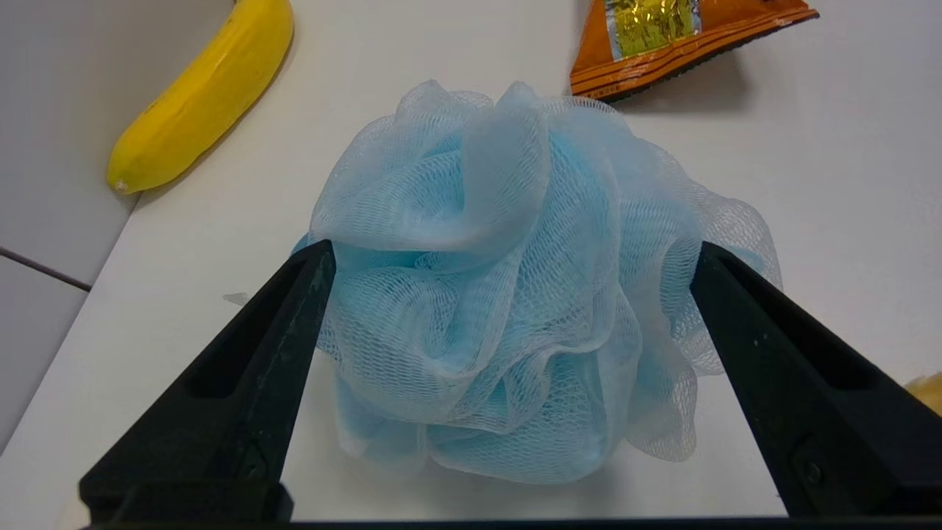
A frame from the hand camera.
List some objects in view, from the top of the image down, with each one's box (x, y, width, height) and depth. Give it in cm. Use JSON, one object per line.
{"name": "yellow object", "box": [107, 0, 186, 194], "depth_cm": 33.1}
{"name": "orange snack packet", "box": [570, 0, 248, 100], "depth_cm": 24.2}

